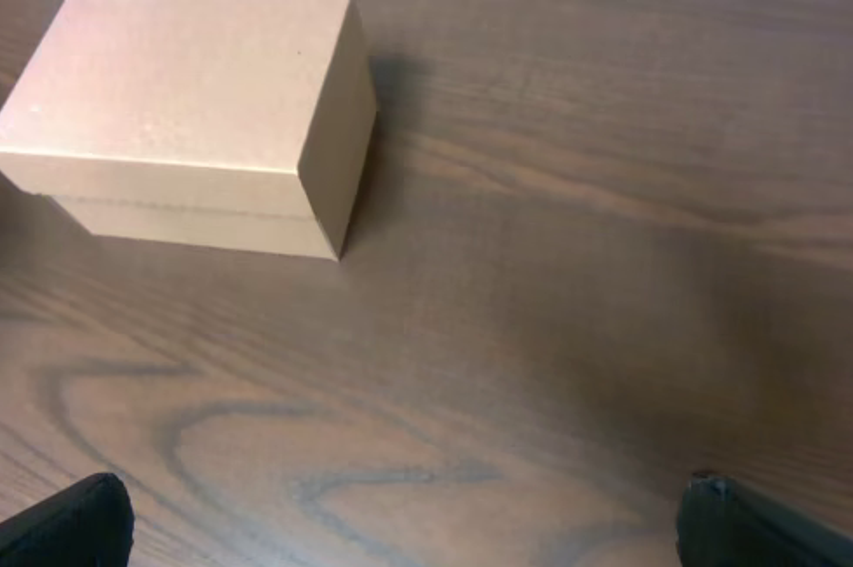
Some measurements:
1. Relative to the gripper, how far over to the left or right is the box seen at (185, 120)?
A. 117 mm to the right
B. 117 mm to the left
B
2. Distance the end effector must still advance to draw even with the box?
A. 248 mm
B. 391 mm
A
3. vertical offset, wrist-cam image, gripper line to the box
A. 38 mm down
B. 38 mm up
B
